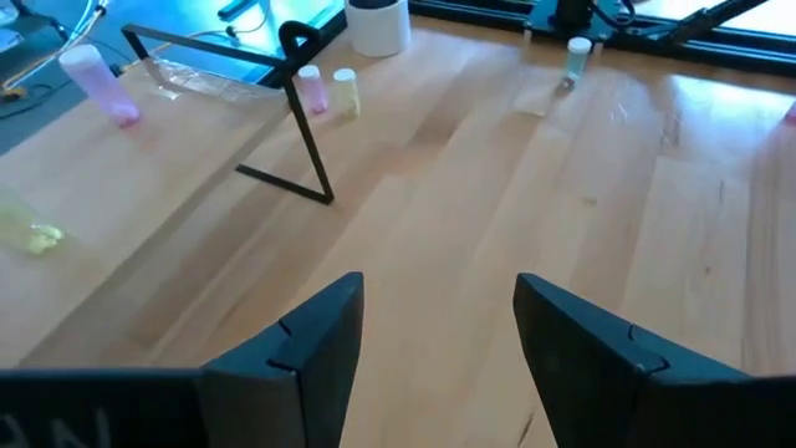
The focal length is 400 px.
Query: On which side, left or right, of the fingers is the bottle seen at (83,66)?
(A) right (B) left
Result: (B)
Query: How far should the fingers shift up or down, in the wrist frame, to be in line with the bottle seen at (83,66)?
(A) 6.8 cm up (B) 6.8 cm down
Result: (A)
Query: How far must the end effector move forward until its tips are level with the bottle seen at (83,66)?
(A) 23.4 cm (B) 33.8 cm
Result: (A)
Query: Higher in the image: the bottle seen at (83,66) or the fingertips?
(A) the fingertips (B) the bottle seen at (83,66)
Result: (B)
